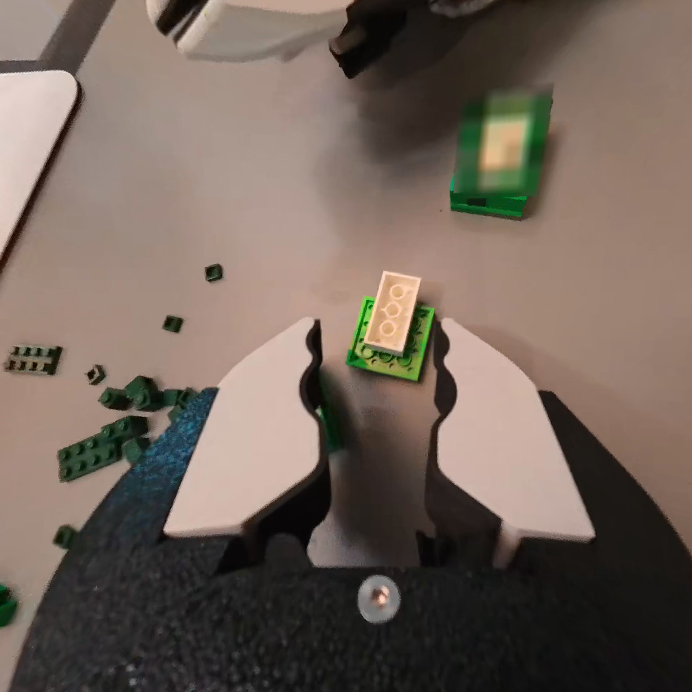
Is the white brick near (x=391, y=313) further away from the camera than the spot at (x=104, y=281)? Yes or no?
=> No
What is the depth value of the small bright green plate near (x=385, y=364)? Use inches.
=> I'd say 6.0 in.
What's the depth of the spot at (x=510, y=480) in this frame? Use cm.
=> Roughly 6.7 cm from the viewpoint.
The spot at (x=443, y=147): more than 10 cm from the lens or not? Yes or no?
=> Yes
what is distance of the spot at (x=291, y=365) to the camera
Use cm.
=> Its depth is about 10.3 cm.
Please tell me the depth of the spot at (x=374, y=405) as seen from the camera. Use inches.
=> Maybe 6.1 in.
